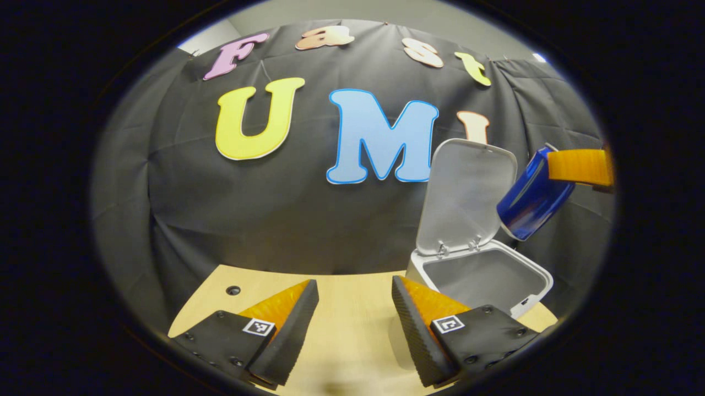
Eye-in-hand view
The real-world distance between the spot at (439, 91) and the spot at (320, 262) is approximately 78.0 centimeters.
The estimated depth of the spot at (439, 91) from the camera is 44.9 centimeters.
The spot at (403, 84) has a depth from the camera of 43.6 centimeters.
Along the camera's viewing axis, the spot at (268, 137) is 42.5 centimeters out.
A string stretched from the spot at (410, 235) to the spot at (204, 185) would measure 71.3 centimeters.
